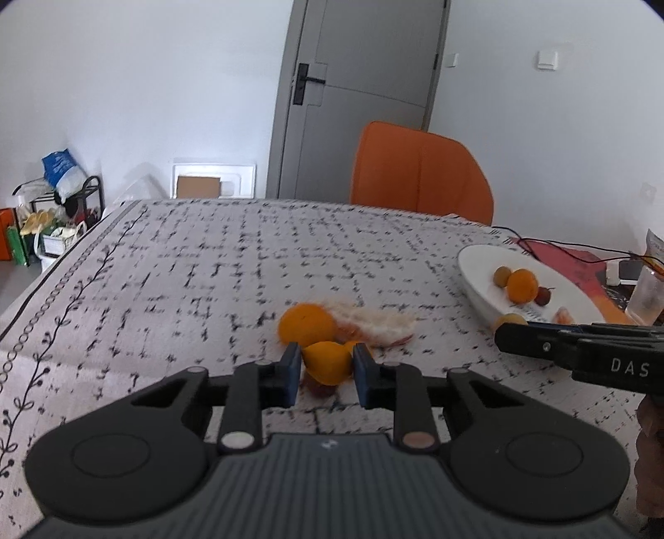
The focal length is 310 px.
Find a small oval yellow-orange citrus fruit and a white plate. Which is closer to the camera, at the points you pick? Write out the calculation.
Small oval yellow-orange citrus fruit: pixel (305, 324), depth ≈ 20.1 cm
White plate: pixel (478, 261), depth ≈ 34.2 cm
Comparison: 20.1 < 34.2
Closer to the camera: small oval yellow-orange citrus fruit
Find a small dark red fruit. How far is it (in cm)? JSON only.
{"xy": [543, 298], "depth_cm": 31.5}
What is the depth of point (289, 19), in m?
1.158
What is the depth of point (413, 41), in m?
1.323
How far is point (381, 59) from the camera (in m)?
1.364
